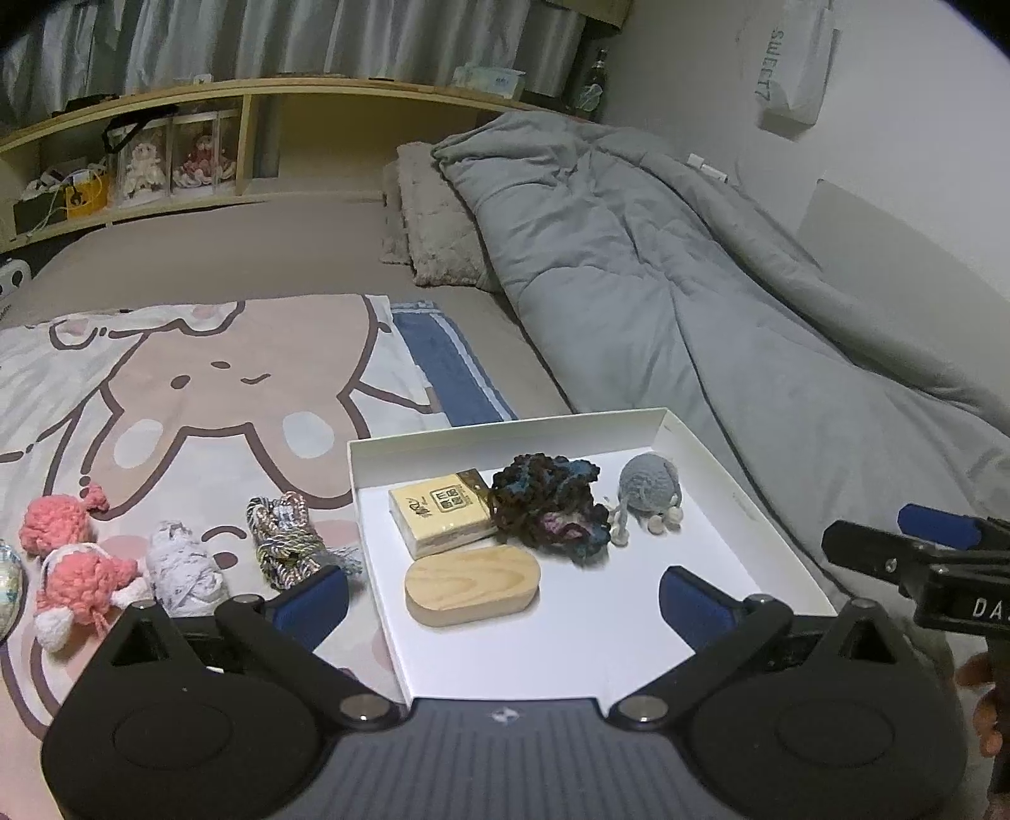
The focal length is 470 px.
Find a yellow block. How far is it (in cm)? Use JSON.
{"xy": [438, 515], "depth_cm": 33.3}
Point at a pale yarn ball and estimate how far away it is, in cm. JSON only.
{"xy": [184, 568], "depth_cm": 24.2}
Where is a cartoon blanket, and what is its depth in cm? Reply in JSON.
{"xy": [189, 392], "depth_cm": 39.5}
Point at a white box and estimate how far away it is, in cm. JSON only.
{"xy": [631, 610], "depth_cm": 33.3}
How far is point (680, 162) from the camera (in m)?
0.717
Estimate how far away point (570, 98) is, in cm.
113.7
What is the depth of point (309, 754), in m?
0.048
